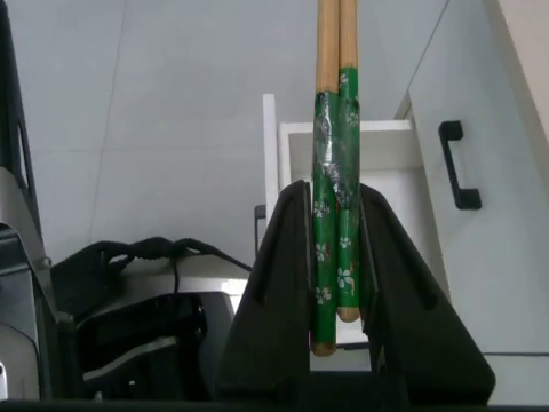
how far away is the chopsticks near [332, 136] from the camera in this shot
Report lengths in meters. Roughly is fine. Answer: 0.10 m
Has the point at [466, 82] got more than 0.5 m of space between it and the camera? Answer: no
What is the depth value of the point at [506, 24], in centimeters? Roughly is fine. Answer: 29 cm
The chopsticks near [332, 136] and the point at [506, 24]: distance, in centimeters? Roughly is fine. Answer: 29 cm
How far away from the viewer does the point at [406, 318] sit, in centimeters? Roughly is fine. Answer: 8 cm
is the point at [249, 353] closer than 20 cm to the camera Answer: yes
